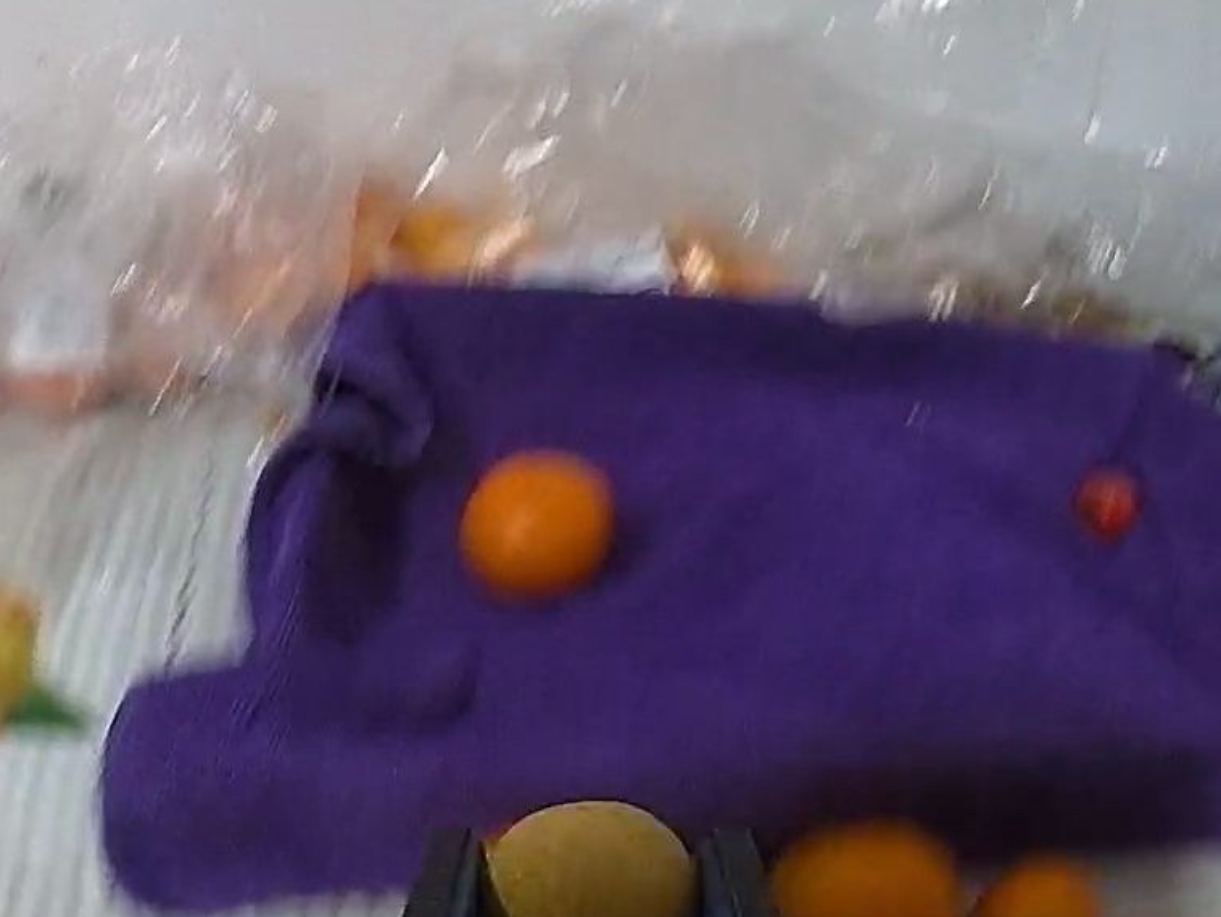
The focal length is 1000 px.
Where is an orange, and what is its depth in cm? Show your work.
Pixel: (535, 524)
Edge pixels: (459, 526), (612, 526)
Size in the image = 612 - 459 = 153 px
Actual size: about 4.0 cm
Distance = focal length * actual size / size in the image = 1000 * 4.0 / 153 = 26.1 cm
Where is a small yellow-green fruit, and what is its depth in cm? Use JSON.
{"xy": [598, 895], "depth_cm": 10.7}
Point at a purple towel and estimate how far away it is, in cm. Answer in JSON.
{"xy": [857, 603], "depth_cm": 28.0}
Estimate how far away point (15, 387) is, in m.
0.301
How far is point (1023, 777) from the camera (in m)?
0.203
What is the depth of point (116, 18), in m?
0.333
